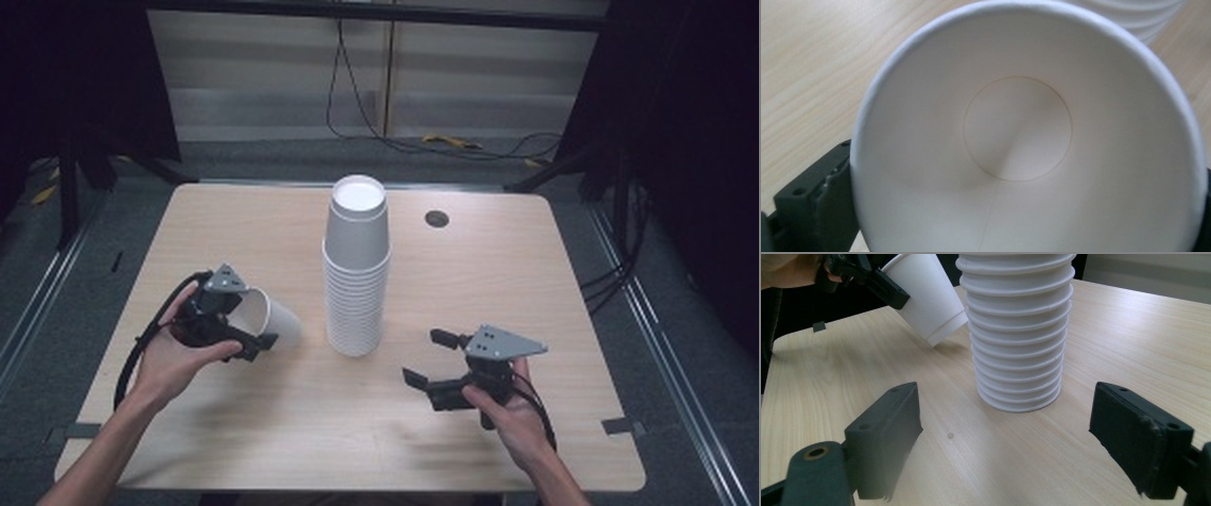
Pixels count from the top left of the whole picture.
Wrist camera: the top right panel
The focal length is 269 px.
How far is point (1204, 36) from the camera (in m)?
0.217
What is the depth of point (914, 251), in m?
0.072
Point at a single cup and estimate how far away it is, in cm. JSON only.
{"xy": [1029, 160], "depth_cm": 10.2}
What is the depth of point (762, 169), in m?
0.181
